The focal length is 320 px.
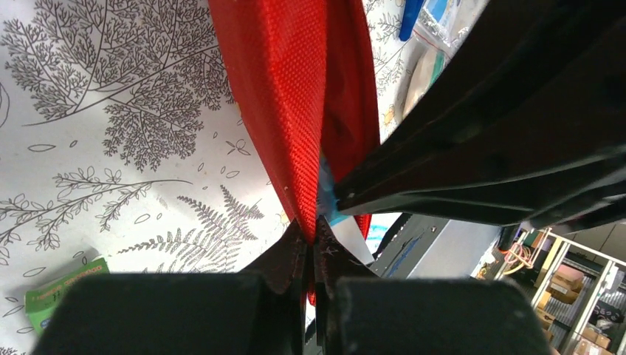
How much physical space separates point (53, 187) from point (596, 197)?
0.214 meters

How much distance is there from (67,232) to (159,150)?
59mm

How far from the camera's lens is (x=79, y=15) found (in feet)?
0.428

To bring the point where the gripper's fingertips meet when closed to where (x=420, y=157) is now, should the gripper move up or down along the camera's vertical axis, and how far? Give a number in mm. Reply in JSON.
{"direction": "up", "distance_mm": 28}

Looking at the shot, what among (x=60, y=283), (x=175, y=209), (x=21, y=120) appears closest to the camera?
(x=21, y=120)

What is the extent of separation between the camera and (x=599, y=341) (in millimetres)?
3041

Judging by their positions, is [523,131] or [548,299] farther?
[548,299]

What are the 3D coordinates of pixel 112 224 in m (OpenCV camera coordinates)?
(-0.109, 0.023, 0.170)

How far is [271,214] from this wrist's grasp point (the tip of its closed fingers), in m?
0.105

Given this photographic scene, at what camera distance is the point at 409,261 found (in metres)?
0.487

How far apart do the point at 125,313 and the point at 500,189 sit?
12.3cm

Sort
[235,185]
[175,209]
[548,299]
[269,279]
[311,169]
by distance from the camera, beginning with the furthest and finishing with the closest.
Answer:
[548,299]
[235,185]
[175,209]
[311,169]
[269,279]

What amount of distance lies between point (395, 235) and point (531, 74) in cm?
35.0

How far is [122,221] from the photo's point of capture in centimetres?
17.2

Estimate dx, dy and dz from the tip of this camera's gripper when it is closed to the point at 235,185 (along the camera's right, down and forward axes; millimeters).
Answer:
(-52, -16, 66)

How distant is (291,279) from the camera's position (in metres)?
0.074

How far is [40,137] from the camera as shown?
0.136 m

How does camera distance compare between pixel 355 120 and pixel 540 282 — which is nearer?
pixel 355 120

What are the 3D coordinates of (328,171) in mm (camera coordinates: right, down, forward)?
(7, -4, 148)

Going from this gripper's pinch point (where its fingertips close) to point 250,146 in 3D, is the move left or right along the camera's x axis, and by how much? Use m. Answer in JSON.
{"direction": "left", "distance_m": 0.041}

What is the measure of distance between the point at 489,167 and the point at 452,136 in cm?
2.5

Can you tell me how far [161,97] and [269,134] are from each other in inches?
4.07

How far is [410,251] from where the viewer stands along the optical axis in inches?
18.82

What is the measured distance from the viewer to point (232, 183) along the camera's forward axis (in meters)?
0.214

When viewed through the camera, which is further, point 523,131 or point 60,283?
point 60,283

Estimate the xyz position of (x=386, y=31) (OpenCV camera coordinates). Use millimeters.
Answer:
(60, -125, 264)

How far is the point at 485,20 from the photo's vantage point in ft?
0.300
